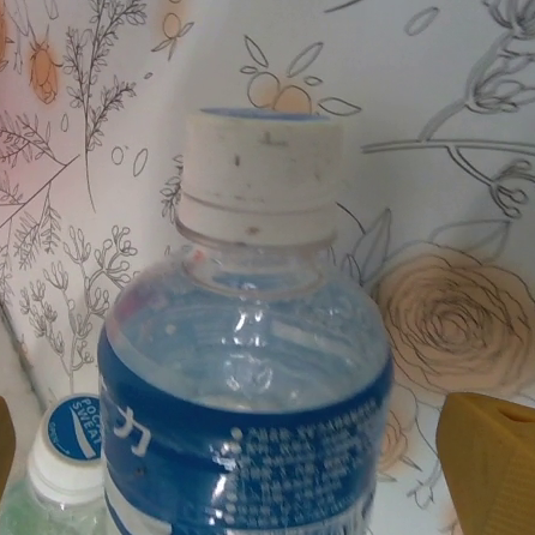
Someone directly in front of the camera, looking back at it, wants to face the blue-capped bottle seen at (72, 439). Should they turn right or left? right
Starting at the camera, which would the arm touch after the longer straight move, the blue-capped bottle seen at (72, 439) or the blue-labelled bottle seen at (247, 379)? the blue-capped bottle
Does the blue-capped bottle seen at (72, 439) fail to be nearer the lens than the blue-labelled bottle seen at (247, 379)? yes
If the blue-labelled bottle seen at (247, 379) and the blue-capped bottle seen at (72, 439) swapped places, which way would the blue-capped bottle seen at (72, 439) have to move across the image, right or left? right
